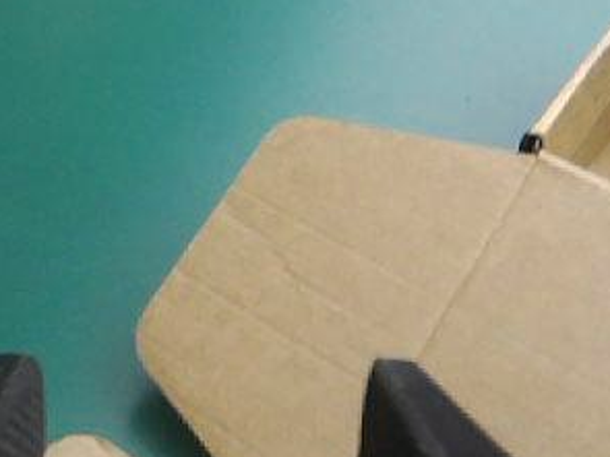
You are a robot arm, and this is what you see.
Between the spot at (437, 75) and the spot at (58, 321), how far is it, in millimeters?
Best guess: 269mm.
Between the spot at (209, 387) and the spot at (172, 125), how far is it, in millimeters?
Best guess: 174mm.
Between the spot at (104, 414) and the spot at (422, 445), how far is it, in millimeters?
Best guess: 328mm.
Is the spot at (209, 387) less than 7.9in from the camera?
No
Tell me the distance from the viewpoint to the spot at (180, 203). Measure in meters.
It's roughly 0.494m from the lens.
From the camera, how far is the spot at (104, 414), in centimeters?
About 41.0cm from the camera.
